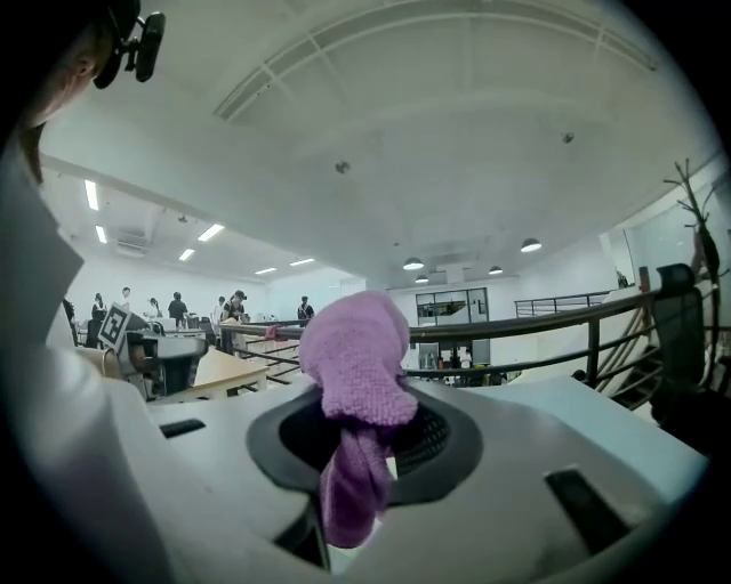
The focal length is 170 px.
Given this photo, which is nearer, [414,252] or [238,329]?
[238,329]

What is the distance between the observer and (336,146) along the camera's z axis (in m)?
2.172

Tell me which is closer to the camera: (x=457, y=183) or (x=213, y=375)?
(x=213, y=375)

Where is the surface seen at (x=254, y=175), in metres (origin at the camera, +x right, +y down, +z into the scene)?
(-1.505, -1.577, 1.897)

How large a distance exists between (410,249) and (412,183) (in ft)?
8.478

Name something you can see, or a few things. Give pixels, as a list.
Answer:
- cloth [354, 375]

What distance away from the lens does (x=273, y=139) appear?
6.168 feet

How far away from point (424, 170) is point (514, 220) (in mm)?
3073

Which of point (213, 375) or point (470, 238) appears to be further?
point (470, 238)

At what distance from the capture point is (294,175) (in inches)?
95.02

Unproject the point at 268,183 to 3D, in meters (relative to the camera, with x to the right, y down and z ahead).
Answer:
(-1.378, -1.555, 2.116)

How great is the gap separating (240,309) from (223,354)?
1994mm

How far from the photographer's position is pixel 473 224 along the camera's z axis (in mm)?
3932

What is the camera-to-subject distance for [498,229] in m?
3.978

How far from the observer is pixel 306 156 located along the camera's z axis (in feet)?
7.489

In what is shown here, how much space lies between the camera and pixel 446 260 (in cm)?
588.0

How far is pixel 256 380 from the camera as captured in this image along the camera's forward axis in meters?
0.950

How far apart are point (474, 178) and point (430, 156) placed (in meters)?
1.053
